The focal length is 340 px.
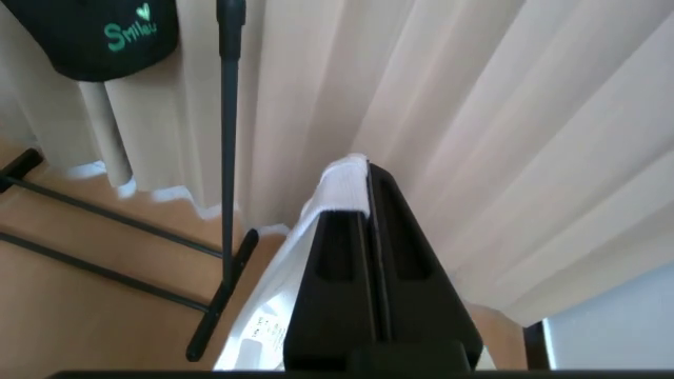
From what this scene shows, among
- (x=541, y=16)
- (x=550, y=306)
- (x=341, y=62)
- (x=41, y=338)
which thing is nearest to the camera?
(x=541, y=16)

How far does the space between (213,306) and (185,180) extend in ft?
1.376

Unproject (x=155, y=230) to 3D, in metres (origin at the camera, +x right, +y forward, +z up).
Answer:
(-0.558, 1.056, -0.116)

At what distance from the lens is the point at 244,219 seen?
3.679 feet

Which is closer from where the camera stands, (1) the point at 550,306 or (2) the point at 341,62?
(2) the point at 341,62

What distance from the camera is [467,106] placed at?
62.0cm

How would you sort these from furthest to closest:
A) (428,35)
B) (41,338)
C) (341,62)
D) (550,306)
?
(550,306), (41,338), (341,62), (428,35)

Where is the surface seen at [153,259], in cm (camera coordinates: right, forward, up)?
(-53.8, 100.6, -19.8)

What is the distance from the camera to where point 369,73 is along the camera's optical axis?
0.634m

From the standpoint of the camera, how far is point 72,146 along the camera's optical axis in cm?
104.6

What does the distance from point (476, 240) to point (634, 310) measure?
1.302 feet

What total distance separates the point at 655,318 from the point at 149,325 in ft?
4.025

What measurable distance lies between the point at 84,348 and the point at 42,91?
2.205 ft

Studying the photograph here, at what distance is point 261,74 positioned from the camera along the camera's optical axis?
2.203ft

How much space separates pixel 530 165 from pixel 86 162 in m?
1.277

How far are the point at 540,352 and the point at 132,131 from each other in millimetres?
1352

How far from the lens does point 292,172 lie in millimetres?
964

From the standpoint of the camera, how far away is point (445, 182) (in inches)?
30.88

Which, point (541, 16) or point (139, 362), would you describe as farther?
point (139, 362)

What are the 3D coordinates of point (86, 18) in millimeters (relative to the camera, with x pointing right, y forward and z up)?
(-388, 527, 272)

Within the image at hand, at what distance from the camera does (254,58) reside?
0.673 m

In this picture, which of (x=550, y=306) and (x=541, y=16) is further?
(x=550, y=306)

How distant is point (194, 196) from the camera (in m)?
1.110
